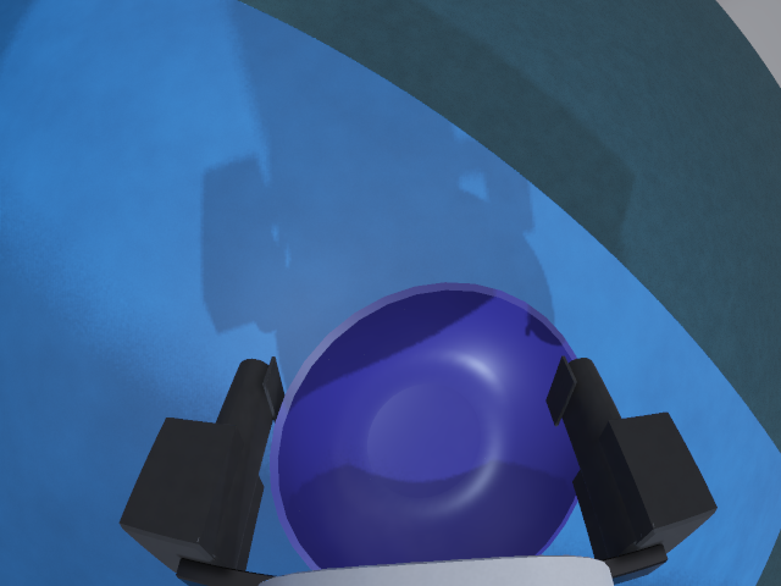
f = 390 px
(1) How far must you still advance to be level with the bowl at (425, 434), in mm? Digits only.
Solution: 13
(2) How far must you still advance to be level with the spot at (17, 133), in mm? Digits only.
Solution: 65
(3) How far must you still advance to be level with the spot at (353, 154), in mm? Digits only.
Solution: 95
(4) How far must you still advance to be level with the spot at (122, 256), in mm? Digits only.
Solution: 38
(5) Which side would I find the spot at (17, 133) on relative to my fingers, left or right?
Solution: left
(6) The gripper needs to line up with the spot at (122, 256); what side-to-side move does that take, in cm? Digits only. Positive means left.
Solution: +13.6
